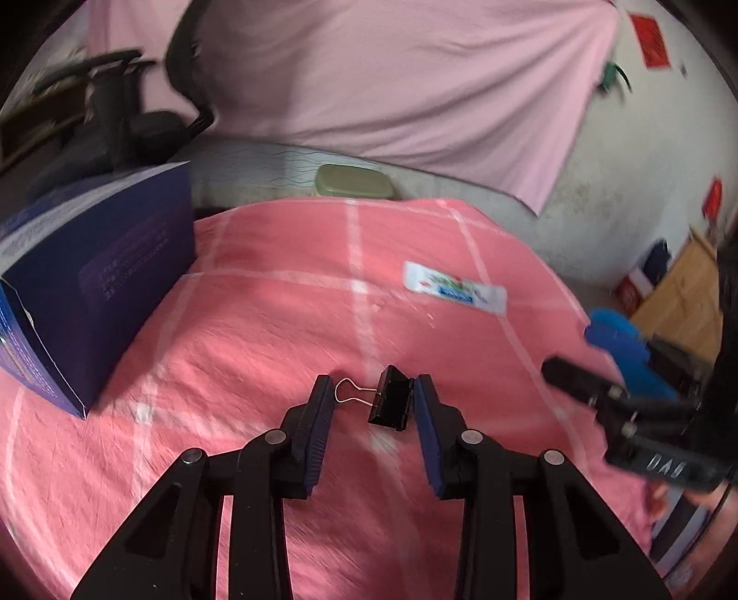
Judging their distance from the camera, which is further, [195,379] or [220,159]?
[220,159]

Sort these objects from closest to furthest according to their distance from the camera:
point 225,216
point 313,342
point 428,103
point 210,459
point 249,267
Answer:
point 210,459
point 313,342
point 249,267
point 225,216
point 428,103

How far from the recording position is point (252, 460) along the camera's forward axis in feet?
0.20

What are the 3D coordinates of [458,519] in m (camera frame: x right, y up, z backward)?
(0.034, -0.080, -0.084)

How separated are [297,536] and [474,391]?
10.6cm

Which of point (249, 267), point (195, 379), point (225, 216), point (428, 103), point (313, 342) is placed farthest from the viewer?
point (428, 103)

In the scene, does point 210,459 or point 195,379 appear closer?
point 210,459

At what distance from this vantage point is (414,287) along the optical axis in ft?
0.60

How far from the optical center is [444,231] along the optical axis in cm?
23.3

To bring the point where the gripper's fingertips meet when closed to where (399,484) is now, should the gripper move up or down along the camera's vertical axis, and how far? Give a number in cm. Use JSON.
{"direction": "down", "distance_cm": 3.1}

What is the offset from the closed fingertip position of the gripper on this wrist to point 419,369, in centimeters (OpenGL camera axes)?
(2.5, 0.6, -0.6)

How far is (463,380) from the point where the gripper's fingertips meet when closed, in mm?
49

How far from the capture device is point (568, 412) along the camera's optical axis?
128mm

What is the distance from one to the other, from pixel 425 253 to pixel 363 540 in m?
0.19

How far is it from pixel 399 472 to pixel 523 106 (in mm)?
1075

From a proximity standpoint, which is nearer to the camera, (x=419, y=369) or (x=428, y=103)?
(x=419, y=369)

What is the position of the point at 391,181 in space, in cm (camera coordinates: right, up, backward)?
(7.8, 46.6, -94.2)

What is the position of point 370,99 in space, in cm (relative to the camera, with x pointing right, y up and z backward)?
(0.2, 63.6, -67.9)

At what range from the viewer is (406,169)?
2.977ft

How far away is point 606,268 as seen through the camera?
1.34 meters

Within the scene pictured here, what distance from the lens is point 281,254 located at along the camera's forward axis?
175 mm

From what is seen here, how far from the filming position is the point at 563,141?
718mm

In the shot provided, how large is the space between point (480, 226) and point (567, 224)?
4.111 ft

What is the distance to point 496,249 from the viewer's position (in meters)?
0.24

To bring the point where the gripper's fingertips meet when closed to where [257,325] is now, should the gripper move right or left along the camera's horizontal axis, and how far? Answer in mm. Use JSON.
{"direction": "left", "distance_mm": 55}

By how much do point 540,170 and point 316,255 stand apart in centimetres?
107.8

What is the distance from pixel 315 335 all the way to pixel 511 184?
1.11m
